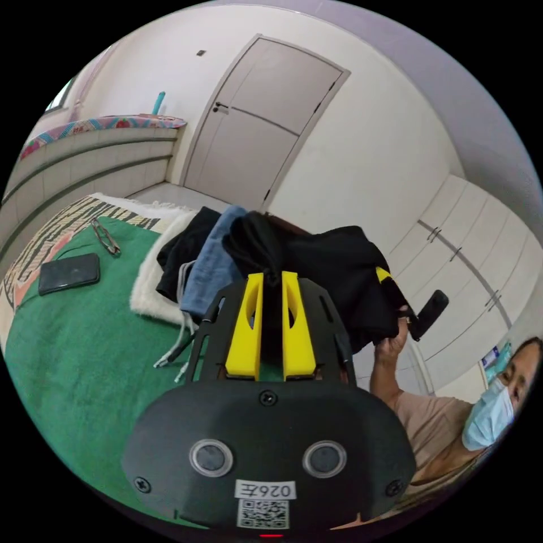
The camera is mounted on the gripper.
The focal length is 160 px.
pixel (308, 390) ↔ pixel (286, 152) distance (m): 2.02
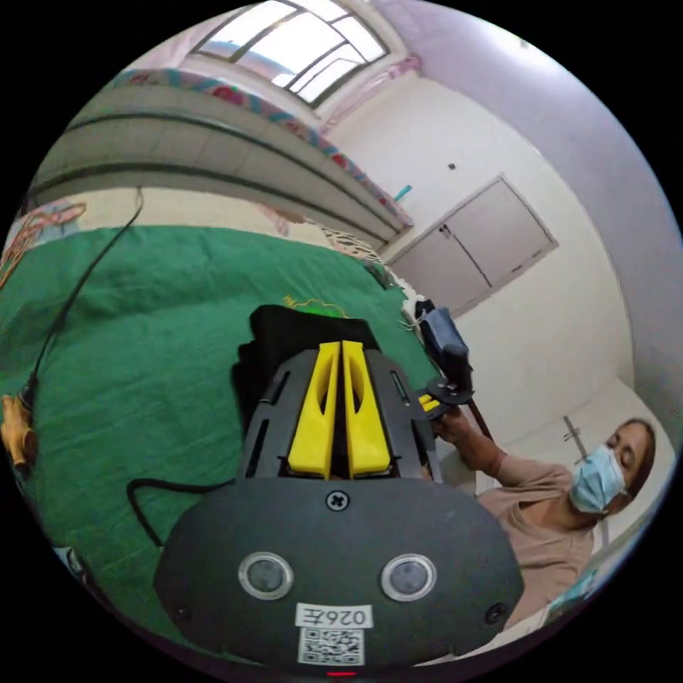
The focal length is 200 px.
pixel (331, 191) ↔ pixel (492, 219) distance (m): 1.98
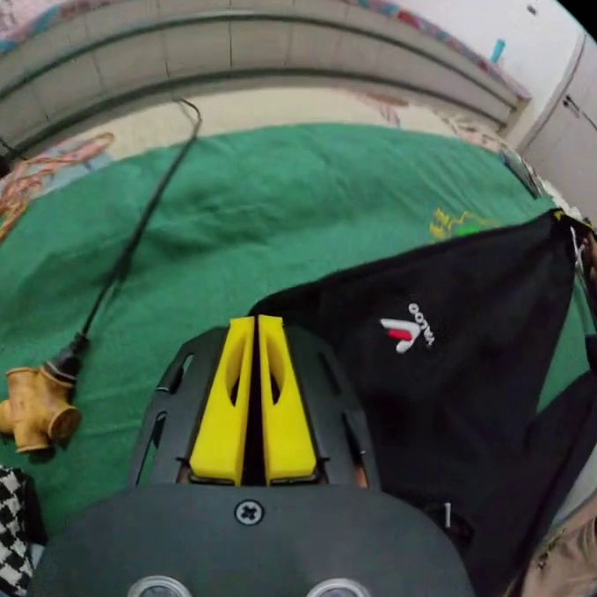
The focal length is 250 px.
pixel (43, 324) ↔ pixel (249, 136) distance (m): 0.35
